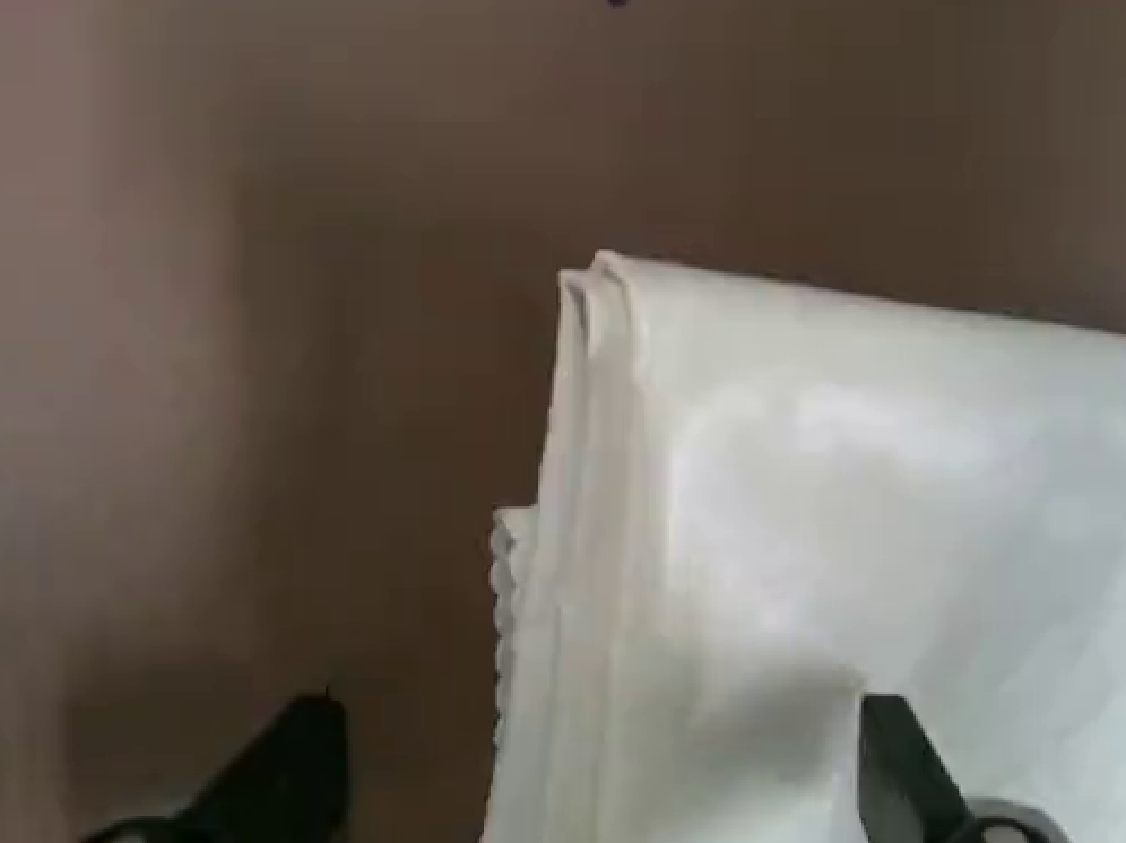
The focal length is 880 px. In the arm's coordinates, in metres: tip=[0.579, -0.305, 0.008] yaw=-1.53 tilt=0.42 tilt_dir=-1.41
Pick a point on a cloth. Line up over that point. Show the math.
Cloth: at (966, 591)
Where the gripper would land: (608, 708)
Gap right in the image ~ 0.068 m
Gap up in the image ~ 0.017 m
Image right, in the arm's axes = (cos(yaw), sin(yaw)) = (cos(-1.53), sin(-1.53)) = (0.041, -0.999)
Image up, in the arm's axes = (-sin(yaw), cos(yaw)) = (0.999, 0.041)
Move = gap right * image right + gap up * image up = 0.068 * (0.041, -0.999) + 0.017 * (0.999, 0.041) = (0.020, -0.067) m
Target = tip + move = (0.579, -0.305) + (0.020, -0.067) = (0.599, -0.372) m
Length of the move = sqrt(0.020**2 + (-0.067)**2) = 0.070 m
Already lined up (within 0.02 m)? 0.070 >= 0.02, so no
